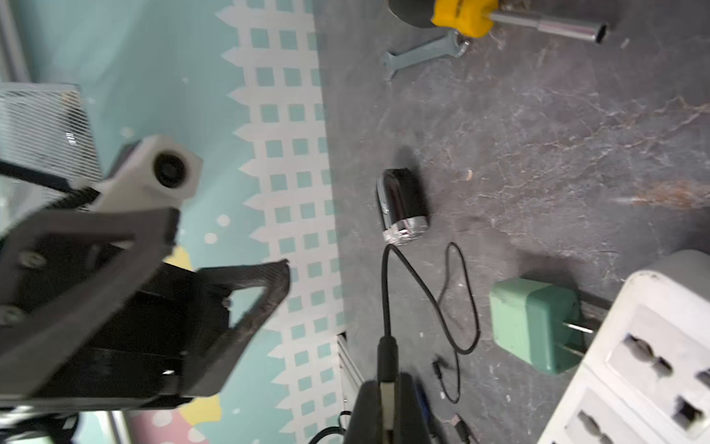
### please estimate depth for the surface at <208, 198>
622 millimeters

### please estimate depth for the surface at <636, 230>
140 millimeters

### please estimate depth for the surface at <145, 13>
550 millimeters

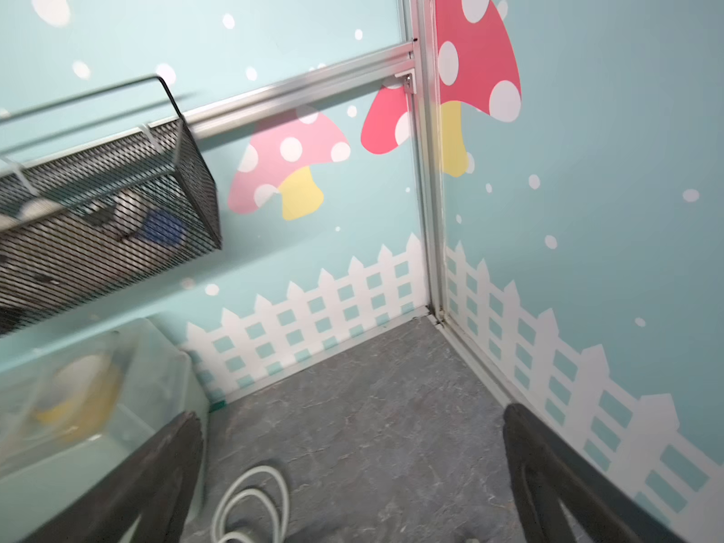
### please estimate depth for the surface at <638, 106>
217 millimeters

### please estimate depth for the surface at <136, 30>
330 millimeters

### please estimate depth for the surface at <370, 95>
447 millimeters

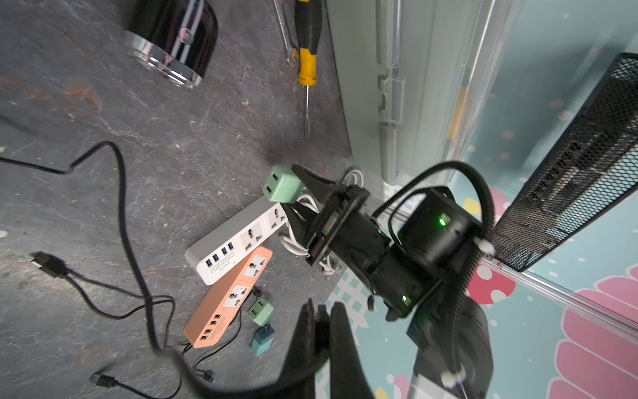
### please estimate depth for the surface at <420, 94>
319 millimeters

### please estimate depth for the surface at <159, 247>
255 millimeters

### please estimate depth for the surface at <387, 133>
376 millimeters

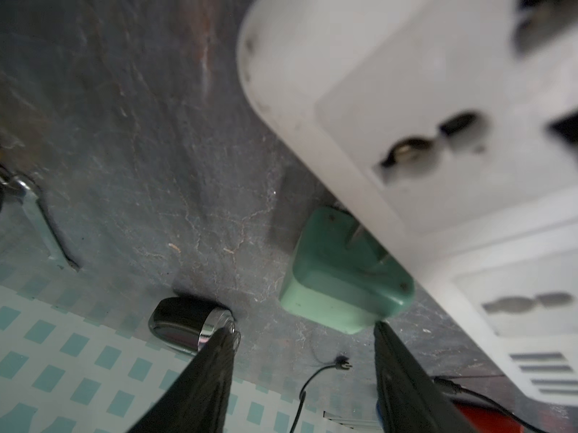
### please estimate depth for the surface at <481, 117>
34 millimeters

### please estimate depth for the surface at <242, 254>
141 millimeters

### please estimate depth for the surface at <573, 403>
88 millimeters

